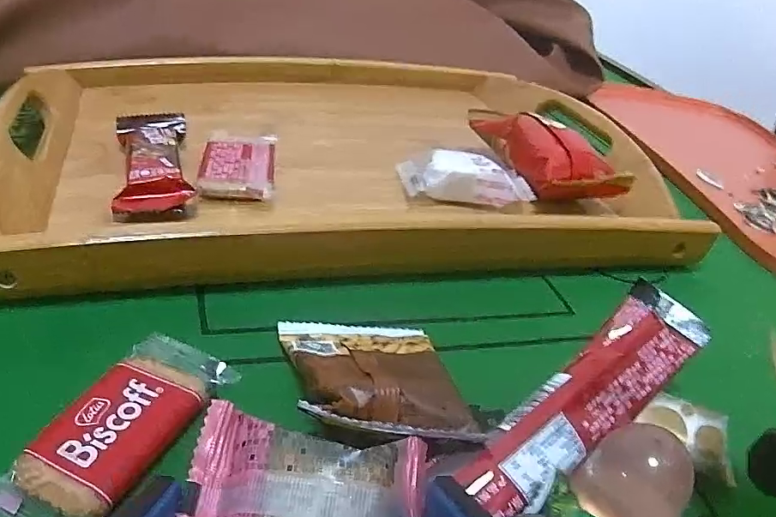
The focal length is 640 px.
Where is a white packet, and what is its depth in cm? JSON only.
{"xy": [461, 178], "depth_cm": 29.5}
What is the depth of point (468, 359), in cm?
23.3
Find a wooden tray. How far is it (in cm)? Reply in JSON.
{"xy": [314, 243], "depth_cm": 24.6}
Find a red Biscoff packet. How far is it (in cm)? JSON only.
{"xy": [110, 441], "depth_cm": 17.6}
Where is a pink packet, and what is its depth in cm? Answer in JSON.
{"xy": [237, 166], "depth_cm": 30.3}
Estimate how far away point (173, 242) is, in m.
0.230
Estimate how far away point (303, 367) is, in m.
0.210
